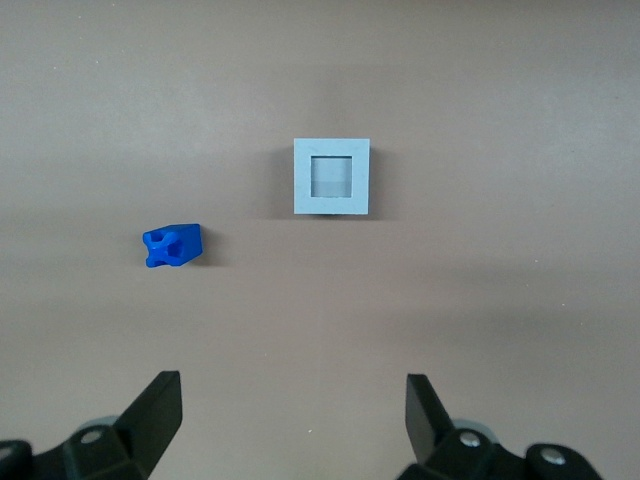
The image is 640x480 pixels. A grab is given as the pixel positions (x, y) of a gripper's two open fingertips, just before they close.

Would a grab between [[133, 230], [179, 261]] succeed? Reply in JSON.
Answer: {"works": false, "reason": "finger_hits_object"}

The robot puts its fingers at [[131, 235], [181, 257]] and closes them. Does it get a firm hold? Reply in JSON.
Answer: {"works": false, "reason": "finger_hits_object"}

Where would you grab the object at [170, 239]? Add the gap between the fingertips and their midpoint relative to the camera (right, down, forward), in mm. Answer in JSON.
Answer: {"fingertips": [[168, 218], [179, 273]], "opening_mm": 75, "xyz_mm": [-199, 8, 508]}

